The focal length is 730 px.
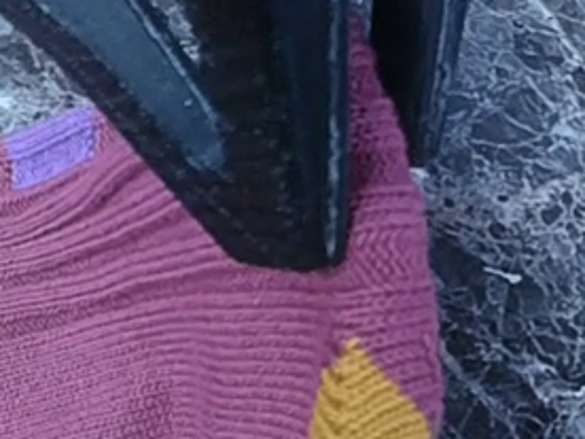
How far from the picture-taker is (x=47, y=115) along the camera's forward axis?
6.63 inches

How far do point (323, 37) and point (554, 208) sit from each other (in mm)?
130

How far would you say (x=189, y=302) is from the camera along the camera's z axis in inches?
5.17

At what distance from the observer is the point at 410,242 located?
96mm

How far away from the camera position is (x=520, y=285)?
0.172 meters

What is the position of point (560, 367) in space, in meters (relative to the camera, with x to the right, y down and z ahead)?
(0.064, 0.035, 0.163)

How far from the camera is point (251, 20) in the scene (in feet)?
0.217

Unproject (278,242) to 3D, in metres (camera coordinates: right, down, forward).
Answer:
(-0.002, 0.003, 0.089)

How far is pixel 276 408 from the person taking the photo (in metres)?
0.109

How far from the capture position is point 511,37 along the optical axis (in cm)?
20.5

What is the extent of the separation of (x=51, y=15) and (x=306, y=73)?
0.033 m

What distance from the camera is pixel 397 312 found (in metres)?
0.093

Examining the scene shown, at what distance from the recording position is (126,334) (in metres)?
0.137

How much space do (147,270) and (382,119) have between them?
0.203 ft

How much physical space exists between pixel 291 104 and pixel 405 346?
3.6 cm

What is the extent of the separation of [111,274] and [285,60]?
0.084 metres

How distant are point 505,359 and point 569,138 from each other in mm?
69

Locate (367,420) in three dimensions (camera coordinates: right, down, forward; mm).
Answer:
(9, 24, 84)
